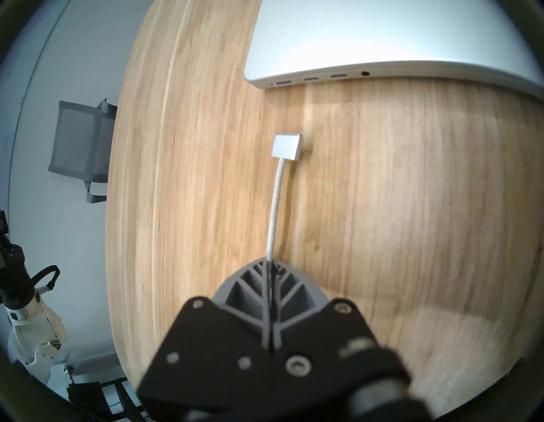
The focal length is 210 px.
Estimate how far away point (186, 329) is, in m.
0.062
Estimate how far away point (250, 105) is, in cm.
14.1
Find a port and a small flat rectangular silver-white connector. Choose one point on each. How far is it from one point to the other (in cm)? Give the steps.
Port: at (283, 83), depth ≈ 11.3 cm
Small flat rectangular silver-white connector: at (285, 146), depth ≈ 10.6 cm
Difference in the image plane ≈ 3.9 cm
Depth difference = 11.3 - 10.6 = 0.7 cm
Total distance = √(difference in the image plane² + depth difference²) = √(3.9² + 0.7²) = 4.0 cm
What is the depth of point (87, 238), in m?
1.351
